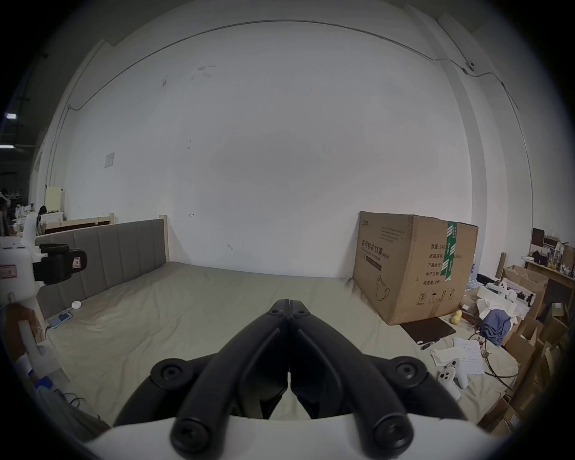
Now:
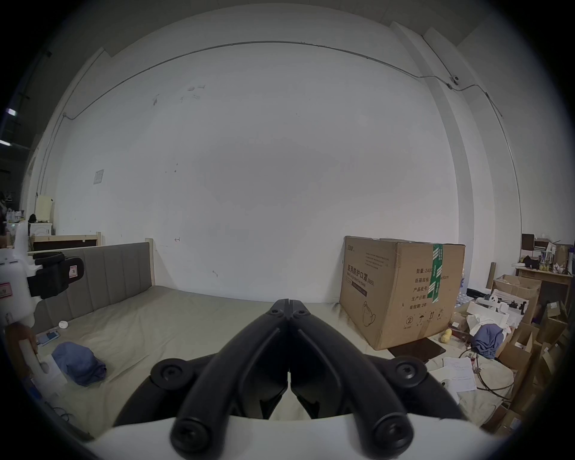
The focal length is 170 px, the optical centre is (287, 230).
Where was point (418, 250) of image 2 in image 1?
[433, 225]
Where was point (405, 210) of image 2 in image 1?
[420, 189]
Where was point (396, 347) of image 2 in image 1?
[408, 323]
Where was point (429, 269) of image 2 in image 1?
[444, 246]
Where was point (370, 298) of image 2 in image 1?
[384, 272]
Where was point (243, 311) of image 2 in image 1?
[258, 283]
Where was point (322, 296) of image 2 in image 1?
[336, 270]
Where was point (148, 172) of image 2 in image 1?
[160, 151]
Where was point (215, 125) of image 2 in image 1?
[228, 102]
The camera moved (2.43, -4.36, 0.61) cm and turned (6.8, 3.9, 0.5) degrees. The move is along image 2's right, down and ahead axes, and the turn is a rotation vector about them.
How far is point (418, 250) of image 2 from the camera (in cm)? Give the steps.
Match in image 1: (433, 225)
Lens distortion: too large to triangulate
Depth by eye: about 57.6 cm
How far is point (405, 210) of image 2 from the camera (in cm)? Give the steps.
Match in image 1: (420, 189)
Lens distortion: too large to triangulate
Depth by eye: about 120.3 cm
